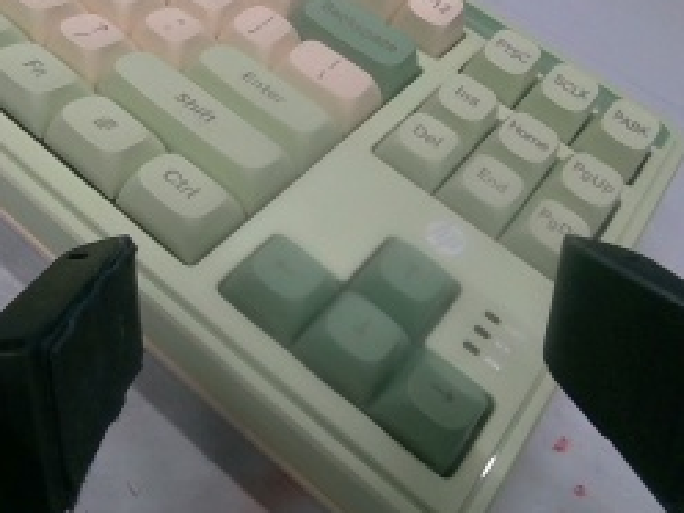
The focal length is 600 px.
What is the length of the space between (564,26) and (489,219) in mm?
179

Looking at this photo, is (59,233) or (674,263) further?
(674,263)

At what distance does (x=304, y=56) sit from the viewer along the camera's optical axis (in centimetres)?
15.8

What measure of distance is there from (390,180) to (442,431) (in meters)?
0.064

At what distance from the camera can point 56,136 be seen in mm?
128

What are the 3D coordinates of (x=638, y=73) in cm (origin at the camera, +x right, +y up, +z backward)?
(13.1, 8.1, -27.5)

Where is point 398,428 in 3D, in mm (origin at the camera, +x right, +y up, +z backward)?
(10, -32, -112)

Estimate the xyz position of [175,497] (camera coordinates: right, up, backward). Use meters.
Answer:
(-0.033, -0.048, -0.116)

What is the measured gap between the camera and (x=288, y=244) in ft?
0.413

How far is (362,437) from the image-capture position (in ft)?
0.364

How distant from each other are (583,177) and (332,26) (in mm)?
78

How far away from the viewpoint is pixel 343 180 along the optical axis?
146 millimetres

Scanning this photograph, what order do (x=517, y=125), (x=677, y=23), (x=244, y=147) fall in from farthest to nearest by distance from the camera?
(x=677, y=23), (x=517, y=125), (x=244, y=147)

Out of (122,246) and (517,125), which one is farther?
(517,125)

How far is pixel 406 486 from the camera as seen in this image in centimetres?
10.9

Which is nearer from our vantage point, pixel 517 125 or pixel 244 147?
pixel 244 147

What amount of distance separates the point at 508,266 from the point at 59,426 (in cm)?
10.7

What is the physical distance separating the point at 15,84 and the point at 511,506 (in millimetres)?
146

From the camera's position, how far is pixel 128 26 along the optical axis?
152 millimetres

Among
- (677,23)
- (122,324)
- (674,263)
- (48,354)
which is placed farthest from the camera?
(677,23)

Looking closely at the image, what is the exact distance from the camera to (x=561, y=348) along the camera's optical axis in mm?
95

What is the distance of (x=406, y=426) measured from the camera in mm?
111
